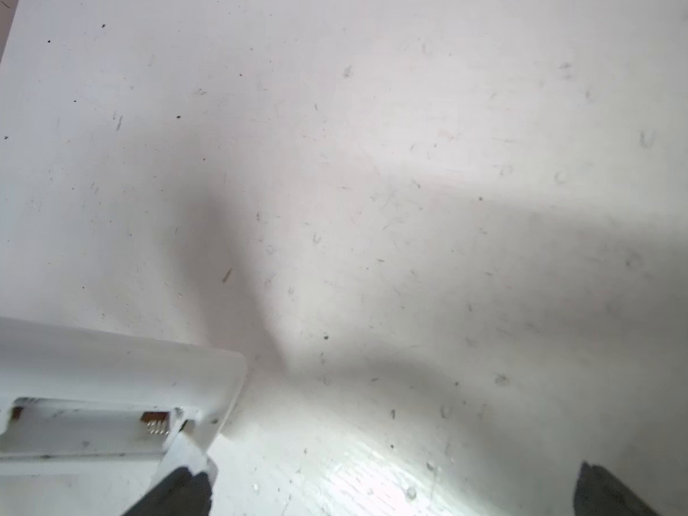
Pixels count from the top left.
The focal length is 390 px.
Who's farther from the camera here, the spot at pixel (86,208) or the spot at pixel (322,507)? spot at pixel (86,208)
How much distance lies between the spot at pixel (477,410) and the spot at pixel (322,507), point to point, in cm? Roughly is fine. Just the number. 7
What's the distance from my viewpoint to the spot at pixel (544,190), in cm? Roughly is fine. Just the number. 12
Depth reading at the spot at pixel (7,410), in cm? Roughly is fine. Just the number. 12
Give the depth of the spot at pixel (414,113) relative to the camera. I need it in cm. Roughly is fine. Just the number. 15
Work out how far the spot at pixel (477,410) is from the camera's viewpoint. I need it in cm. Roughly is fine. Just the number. 12
